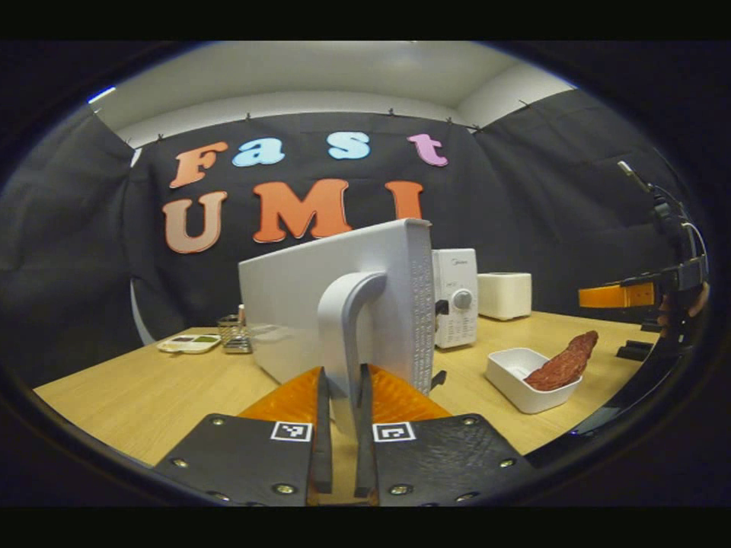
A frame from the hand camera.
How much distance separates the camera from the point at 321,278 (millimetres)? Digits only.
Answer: 174
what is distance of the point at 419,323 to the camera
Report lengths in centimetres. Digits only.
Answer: 12.7
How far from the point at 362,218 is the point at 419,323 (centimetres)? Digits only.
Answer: 81.8
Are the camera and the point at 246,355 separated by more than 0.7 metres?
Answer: no
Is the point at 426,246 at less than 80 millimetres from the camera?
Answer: no
